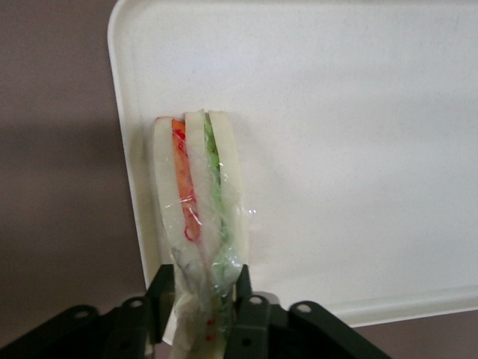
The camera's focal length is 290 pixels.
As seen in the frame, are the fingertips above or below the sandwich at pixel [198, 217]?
below

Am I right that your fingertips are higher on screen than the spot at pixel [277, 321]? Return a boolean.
true

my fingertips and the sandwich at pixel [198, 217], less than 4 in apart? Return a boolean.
true

